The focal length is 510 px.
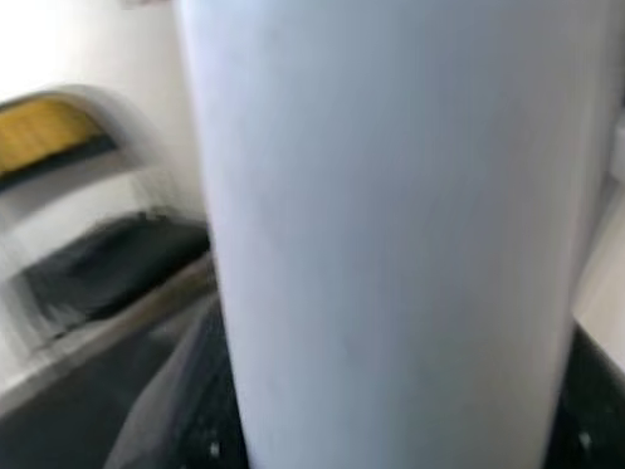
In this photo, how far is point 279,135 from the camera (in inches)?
2.01

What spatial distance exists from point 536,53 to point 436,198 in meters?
0.017

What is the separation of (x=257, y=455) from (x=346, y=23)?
0.050 meters

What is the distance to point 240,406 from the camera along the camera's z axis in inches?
2.42

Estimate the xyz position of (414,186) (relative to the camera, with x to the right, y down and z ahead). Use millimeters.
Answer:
(10, -5, 50)

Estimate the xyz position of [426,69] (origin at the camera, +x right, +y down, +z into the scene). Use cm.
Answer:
(1.1, -1.5, 4.6)

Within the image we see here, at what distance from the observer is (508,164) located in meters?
0.051

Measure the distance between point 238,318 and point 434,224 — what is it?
0.025 m

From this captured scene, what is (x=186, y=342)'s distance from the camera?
0.070 meters

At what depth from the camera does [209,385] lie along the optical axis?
61mm

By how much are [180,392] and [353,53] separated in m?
0.043

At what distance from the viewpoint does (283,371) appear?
5.6 centimetres

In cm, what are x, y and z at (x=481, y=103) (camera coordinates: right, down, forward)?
(1.6, -1.2, 4.7)

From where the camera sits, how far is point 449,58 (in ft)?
0.150

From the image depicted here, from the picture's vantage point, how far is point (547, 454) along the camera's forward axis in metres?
0.063

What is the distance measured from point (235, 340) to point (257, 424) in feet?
0.034

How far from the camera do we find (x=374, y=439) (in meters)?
0.056
